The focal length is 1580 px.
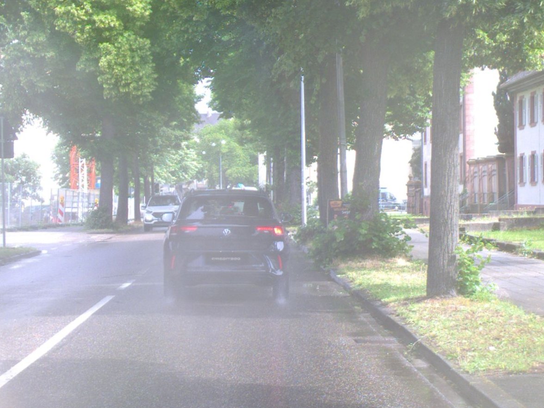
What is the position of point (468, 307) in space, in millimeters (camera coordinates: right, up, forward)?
(2230, -1163, 17974)

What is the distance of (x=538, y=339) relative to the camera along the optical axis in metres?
14.1

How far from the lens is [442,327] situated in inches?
615

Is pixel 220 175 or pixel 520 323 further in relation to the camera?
pixel 220 175

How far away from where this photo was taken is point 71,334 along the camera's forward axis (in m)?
16.1

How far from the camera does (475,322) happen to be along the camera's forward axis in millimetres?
16092

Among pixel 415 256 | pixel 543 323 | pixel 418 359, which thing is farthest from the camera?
pixel 415 256

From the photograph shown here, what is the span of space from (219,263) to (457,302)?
3765 mm

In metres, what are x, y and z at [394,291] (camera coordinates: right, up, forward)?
(1.60, -1.14, 20.64)

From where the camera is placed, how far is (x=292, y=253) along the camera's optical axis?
20990 millimetres

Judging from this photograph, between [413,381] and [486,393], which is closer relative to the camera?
[486,393]

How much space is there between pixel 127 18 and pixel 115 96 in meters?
6.19

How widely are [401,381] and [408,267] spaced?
14017 mm

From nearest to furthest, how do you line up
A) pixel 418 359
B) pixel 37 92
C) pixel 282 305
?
pixel 418 359
pixel 282 305
pixel 37 92

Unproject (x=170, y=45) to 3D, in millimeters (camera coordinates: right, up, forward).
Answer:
(-5078, 7905, 79346)

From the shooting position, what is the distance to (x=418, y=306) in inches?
723

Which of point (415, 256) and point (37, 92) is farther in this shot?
point (37, 92)

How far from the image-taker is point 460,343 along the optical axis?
14131mm

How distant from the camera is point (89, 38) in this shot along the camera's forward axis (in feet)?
232

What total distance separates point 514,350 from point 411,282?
9.20 meters

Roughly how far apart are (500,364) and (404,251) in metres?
17.3

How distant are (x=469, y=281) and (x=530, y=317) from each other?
2.96 metres

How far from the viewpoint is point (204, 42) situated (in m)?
74.9
